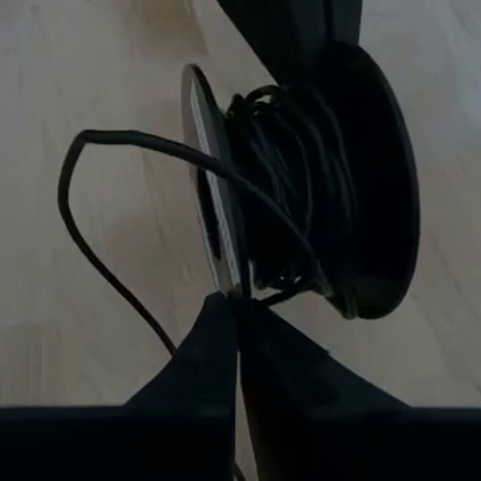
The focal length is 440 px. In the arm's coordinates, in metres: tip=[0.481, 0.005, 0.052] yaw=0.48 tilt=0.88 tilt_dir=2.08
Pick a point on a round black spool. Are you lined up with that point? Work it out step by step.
Round black spool: at (350, 84)
Spot straight below the gripper: (237, 315)
Error right in the picture ≈ 0.026 m
Error up in the picture ≈ 0.041 m
Picture right, in the arm's axes = (cos(yaw), sin(yaw)) = (cos(0.48), sin(0.48)) = (0.887, 0.462)
Picture up, in the arm's axes = (-sin(yaw), cos(yaw)) = (-0.462, 0.887)
Move = error right × picture right + error up × picture up = 0.026 × (0.887, 0.462) + 0.041 × (-0.462, 0.887) = (0.004, 0.048) m
New position = tip + move = (0.481, 0.005) + (0.004, 0.048) = (0.485, 0.053) m
Length of the move = √(0.004² + 0.048²) = 0.048 m
Lined up (within 0.02 m)? 0.048 ≥ 0.02, so no
